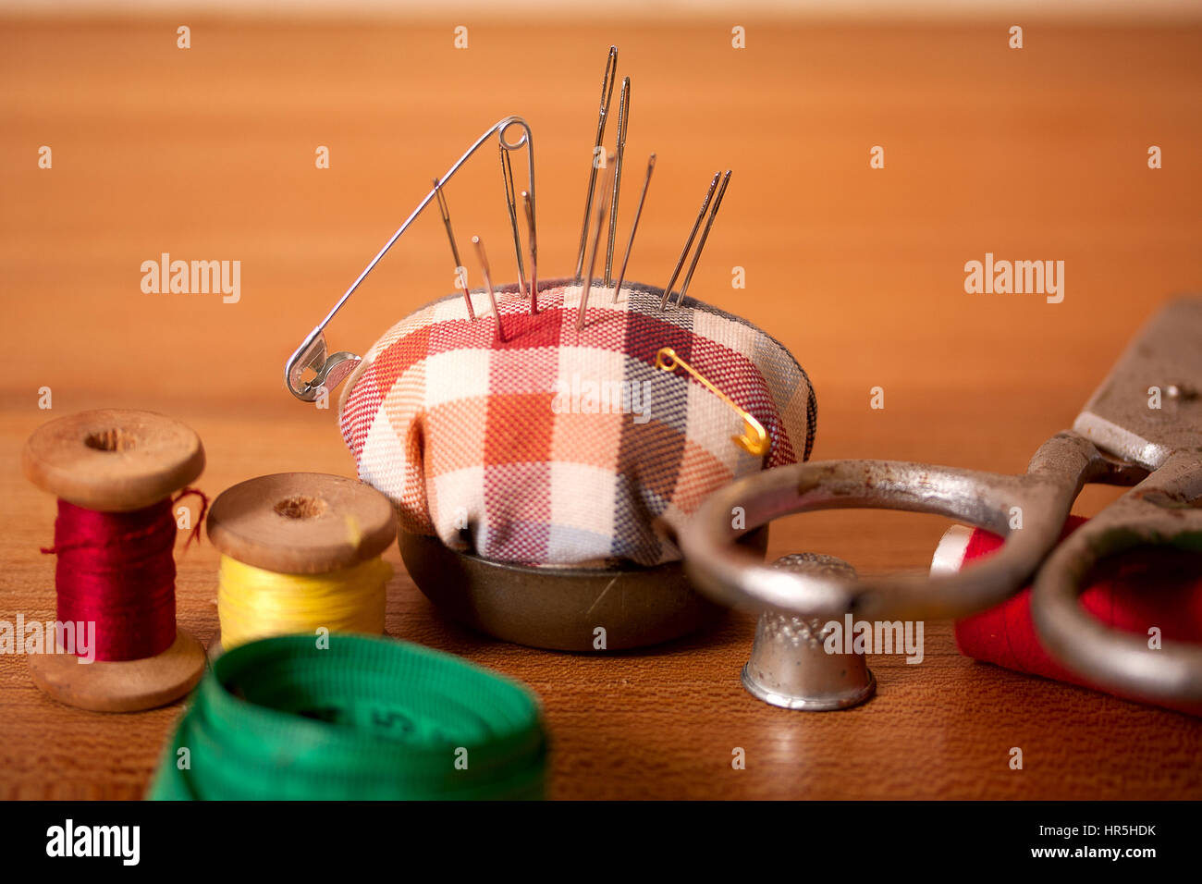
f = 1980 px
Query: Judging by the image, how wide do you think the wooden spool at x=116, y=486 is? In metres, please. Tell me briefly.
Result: Somewhere near 0.023 m.
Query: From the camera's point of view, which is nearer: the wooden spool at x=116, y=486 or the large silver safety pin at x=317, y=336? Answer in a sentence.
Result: That's the wooden spool.
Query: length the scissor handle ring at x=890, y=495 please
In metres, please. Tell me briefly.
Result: About 0.055 m, I think.
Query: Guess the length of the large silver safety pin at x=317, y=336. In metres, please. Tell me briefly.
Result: Around 0.056 m long.
